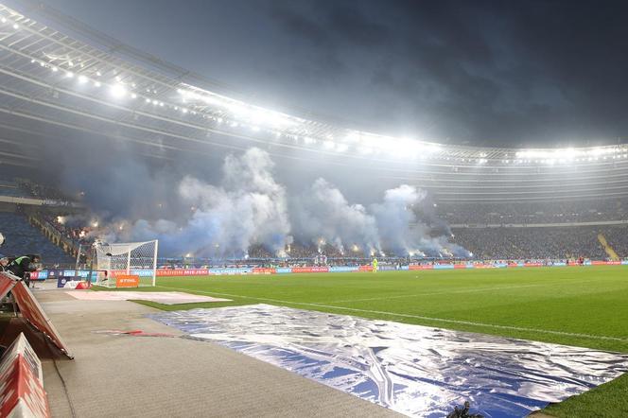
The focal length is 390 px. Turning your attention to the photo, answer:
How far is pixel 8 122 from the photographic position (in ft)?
126

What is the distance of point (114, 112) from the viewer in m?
38.4

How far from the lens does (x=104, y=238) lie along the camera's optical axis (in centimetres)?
4653

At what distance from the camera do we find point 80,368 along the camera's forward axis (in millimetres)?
4844

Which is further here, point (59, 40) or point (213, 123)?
point (213, 123)

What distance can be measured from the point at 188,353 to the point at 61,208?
172 feet

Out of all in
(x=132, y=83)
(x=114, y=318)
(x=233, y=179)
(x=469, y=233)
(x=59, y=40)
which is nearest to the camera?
(x=114, y=318)

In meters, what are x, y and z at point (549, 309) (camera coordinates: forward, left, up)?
(10.33, -6.28, -2.68)

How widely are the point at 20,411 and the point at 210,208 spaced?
184 ft

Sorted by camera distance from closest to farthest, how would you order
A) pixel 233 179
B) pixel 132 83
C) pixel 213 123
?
pixel 132 83, pixel 213 123, pixel 233 179

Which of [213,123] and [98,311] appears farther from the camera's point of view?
[213,123]

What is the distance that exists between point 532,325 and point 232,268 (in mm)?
35004

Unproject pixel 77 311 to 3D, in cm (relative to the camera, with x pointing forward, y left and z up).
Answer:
(1073, 655, -284)

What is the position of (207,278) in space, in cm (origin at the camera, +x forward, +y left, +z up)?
(3048, 836, -546)

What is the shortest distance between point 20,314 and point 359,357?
16.3ft

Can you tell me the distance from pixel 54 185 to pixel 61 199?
12.5 feet

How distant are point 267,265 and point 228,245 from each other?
9601 mm

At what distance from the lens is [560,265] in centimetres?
5578

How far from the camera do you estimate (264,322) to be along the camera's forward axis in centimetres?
852

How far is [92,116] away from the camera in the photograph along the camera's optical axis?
3759 centimetres

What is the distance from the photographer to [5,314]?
623 centimetres

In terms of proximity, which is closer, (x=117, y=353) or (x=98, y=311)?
(x=117, y=353)

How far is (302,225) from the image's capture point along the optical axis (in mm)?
65375
